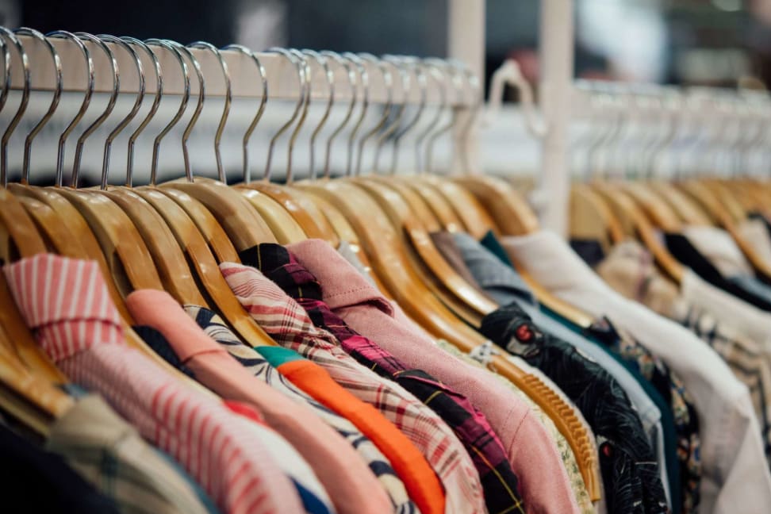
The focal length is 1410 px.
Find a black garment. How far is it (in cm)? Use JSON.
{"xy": [751, 299], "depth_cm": 150.2}
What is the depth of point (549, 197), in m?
1.66
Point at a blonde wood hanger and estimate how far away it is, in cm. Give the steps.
Location: (518, 225)
Edge pixels: (480, 176), (581, 326)
Apparent size = √((581 - 480)² + (326 - 176)²) = 181 px
Real size ≈ 18.3 cm
Depth = focal length · real size / apparent size = 1410 · 18.3 / 181 = 142.6 cm
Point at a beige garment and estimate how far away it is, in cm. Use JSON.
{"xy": [565, 459], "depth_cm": 112.8}
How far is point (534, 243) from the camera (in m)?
1.39
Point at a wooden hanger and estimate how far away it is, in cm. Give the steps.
Location: (206, 268)
Edge pixels: (153, 189), (260, 344)
Apparent size = √((260 - 153)² + (344 - 189)²) = 188 px
Real size ≈ 14.9 cm
Depth = focal length · real size / apparent size = 1410 · 14.9 / 188 = 111.8 cm
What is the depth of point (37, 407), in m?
0.93
